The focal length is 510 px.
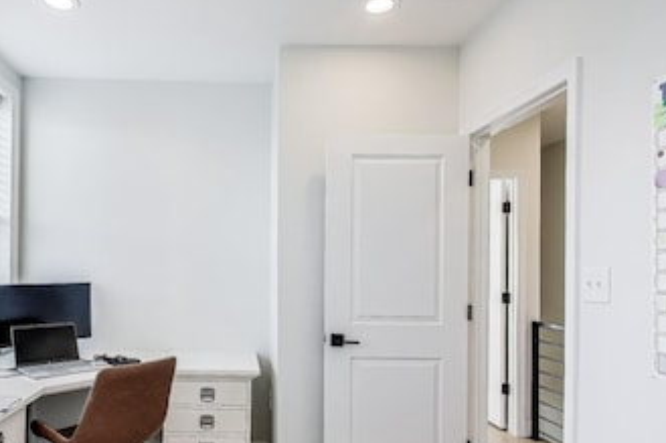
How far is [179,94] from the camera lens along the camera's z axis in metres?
3.46

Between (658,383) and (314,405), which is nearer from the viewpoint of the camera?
(658,383)

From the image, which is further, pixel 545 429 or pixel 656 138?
pixel 545 429

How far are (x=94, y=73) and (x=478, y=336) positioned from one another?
2829 millimetres

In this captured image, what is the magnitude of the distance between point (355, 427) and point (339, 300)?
0.69 meters

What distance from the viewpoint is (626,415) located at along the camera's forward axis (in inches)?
69.8

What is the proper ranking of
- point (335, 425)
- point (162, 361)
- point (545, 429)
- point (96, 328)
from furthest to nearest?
point (545, 429), point (96, 328), point (335, 425), point (162, 361)

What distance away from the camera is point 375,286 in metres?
2.79

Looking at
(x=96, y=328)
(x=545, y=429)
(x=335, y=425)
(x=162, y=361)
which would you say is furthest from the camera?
(x=545, y=429)

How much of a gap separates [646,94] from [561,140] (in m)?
3.55

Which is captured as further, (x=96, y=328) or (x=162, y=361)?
(x=96, y=328)

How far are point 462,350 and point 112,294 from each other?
7.18 feet

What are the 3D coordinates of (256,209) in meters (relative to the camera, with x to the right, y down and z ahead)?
(-0.55, -0.06, 3.48)

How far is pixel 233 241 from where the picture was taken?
342cm

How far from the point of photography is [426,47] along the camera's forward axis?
10.3 feet

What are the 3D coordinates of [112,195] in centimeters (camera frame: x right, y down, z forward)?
(-149, -17, 329)

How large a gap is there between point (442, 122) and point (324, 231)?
2.94 feet

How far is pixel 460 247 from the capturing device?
2866 millimetres

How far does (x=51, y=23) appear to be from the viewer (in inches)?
101

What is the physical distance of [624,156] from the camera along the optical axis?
189cm

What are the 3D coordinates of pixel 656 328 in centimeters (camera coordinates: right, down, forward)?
(94, 34, 170)

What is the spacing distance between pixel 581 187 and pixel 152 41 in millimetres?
2213

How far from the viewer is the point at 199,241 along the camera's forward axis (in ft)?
11.1
